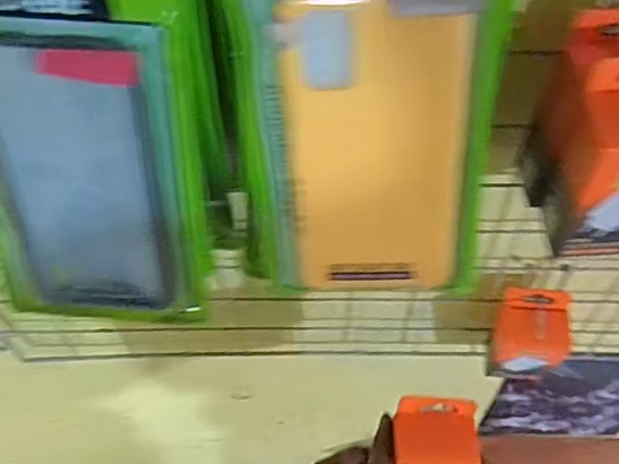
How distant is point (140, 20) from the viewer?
0.840 ft

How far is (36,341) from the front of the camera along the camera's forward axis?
0.652m

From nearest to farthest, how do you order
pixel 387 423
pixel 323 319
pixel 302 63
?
pixel 302 63, pixel 387 423, pixel 323 319

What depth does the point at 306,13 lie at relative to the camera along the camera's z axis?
256 millimetres

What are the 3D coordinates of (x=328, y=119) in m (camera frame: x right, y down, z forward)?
(0.009, -0.050, 0.285)

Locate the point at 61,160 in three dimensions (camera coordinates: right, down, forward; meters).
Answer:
(-0.117, -0.034, 0.311)

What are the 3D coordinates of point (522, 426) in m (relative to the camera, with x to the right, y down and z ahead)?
(0.285, 0.259, 0.876)

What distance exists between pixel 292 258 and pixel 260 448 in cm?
91.7

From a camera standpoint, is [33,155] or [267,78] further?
[33,155]

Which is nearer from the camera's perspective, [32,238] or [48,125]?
[48,125]

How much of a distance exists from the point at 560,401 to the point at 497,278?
13.72 inches

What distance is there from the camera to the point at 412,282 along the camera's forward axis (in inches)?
13.66

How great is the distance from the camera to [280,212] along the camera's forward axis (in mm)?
325

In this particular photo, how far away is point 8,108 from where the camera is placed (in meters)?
0.289

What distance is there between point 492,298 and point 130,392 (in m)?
0.684

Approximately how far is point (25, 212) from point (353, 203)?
6.53 inches

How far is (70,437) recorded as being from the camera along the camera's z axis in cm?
115.3

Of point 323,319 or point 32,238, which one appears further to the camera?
point 323,319

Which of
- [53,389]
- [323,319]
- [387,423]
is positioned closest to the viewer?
[387,423]

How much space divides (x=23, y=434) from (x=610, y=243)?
3.672 feet

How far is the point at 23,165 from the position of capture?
31.8 centimetres

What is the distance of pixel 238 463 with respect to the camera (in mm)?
1205

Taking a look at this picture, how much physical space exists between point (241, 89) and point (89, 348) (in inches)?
18.19
